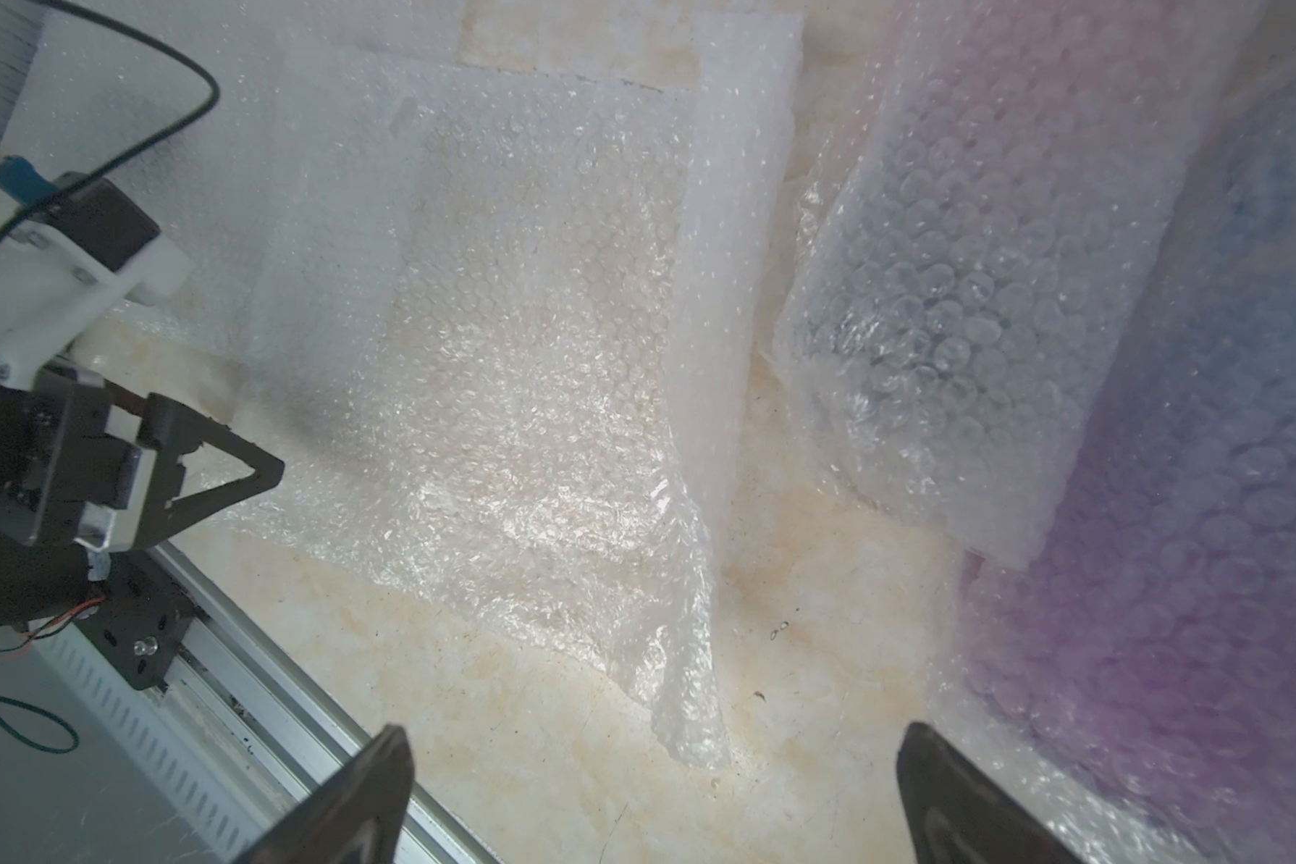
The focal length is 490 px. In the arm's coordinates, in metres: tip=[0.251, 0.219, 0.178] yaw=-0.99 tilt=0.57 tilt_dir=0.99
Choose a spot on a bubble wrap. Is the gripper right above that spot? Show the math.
Bubble wrap: pixel (972, 277)
Spot straight below the gripper: (737, 569)
Error right in the image ≈ 0.077 m
Error up in the image ≈ 0.100 m
Image right, in the arm's axes = (cos(yaw), sin(yaw)) = (cos(-0.99), sin(-0.99)) = (0.549, -0.836)
Image up, in the arm's axes = (-sin(yaw), cos(yaw)) = (0.836, 0.549)
Move = error right × image right + error up × image up = 0.077 × (0.549, -0.836) + 0.100 × (0.836, 0.549) = (0.126, -0.009) m
New position = tip + move = (0.251, 0.219) + (0.126, -0.009) = (0.377, 0.210) m
Distance to move = √(0.126² + (-0.009)²) = 0.126 m
Lined up (within 0.02 m)? 0.126 ≥ 0.02, so no
